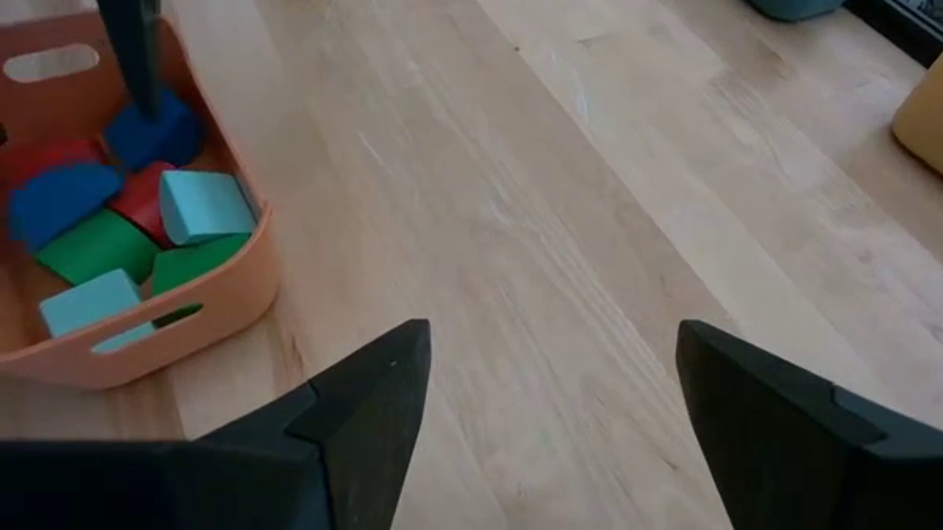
claw alignment to the blue block at (145, 142): 7.0 inches to the left and 0.8 inches up
measured depth of the red block at (134, 205): 8.4 inches
the blue block at (145, 142) distance from lens: 9.1 inches
side offset the red block at (134, 205): 6.6 inches to the left
